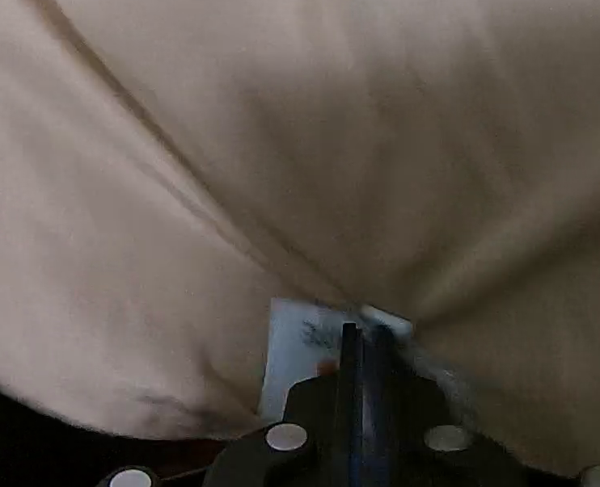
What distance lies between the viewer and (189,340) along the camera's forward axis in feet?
0.43

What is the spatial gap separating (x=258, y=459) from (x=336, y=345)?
0.04 meters

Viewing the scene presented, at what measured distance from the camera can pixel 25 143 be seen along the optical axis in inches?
5.54

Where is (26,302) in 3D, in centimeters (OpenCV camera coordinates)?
(-9.0, 2.0, 14.4)

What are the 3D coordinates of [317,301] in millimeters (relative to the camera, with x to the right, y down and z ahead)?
(4, 14, 119)

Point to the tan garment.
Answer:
(439, 55)

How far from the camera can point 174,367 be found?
13.4 centimetres

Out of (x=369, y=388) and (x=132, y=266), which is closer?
(x=369, y=388)

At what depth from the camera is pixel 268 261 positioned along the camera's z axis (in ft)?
0.40

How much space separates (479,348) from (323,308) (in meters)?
0.04

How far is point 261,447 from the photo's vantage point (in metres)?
0.08

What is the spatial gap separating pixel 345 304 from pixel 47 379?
10.5cm

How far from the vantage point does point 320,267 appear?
120 mm

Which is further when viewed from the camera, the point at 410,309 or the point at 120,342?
the point at 120,342

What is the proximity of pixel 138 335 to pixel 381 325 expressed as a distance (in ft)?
0.23

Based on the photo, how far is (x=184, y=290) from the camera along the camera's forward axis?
0.430ft

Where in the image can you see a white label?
(299, 344)

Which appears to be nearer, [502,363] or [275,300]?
[502,363]

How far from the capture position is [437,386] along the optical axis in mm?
93
